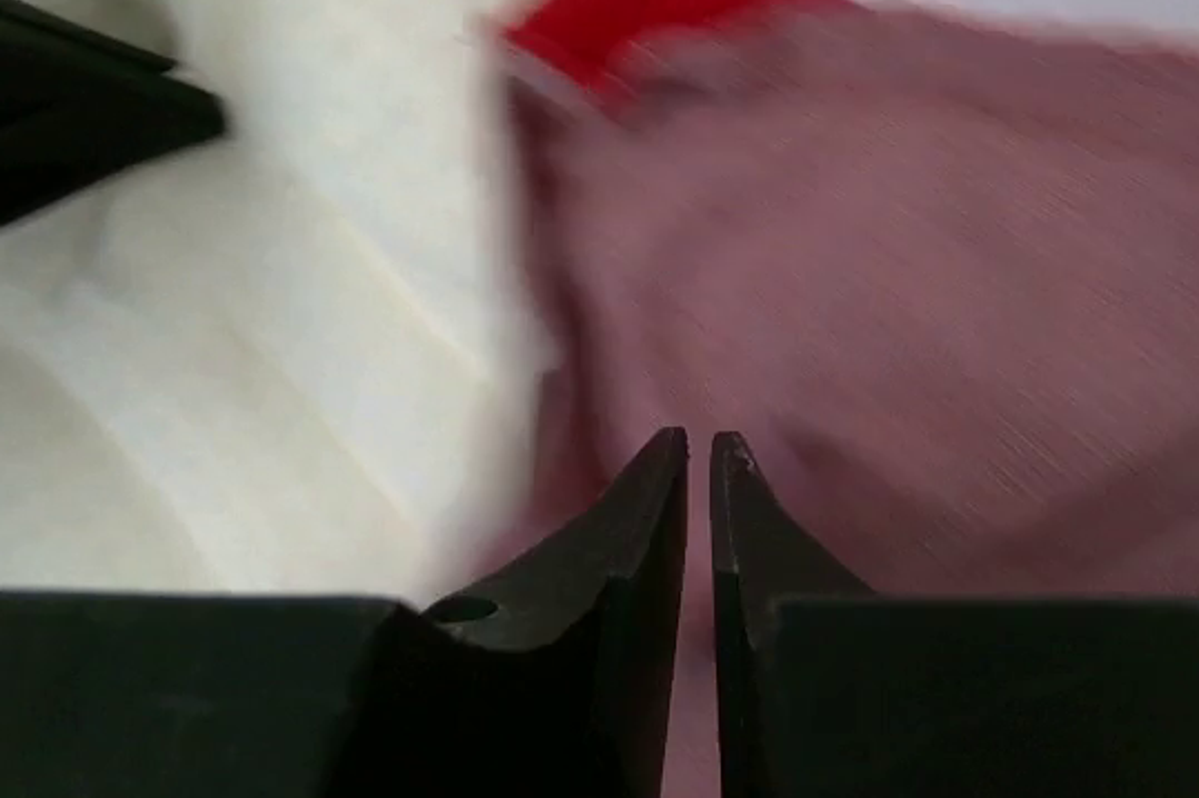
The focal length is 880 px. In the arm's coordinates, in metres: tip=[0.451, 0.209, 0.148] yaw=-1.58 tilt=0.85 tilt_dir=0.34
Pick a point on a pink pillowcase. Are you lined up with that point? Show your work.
Pink pillowcase: at (999, 298)
Going straight down, the gripper lands at: (757, 409)
Error right in the picture ≈ 0.048 m
Error up in the picture ≈ 0.024 m
Picture right, in the arm's axes = (cos(yaw), sin(yaw)) = (cos(-1.58), sin(-1.58)) = (-0.009, -1.000)
Picture up, in the arm's axes = (-sin(yaw), cos(yaw)) = (1.000, -0.009)
Move = error right × picture right + error up × picture up = 0.048 × (-0.009, -1.000) + 0.024 × (1.000, -0.009) = (0.024, -0.048) m
Target = tip + move = (0.451, 0.209) + (0.024, -0.048) = (0.475, 0.161) m
Distance to move = √(0.024² + (-0.048)²) = 0.054 m
Lined up (within 0.02 m)? 0.054 ≥ 0.02, so no
